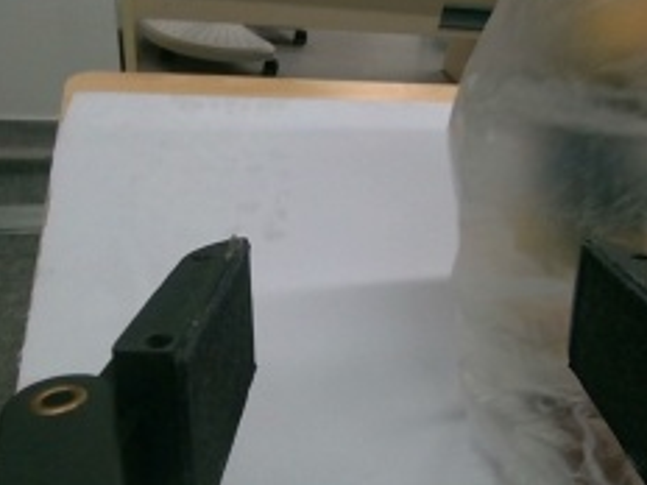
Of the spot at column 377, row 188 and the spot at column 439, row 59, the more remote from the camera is the spot at column 439, row 59.
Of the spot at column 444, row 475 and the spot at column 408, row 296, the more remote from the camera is the spot at column 408, row 296.
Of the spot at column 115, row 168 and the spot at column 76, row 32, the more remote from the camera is the spot at column 76, row 32.
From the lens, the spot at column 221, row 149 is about 41.9 cm away.
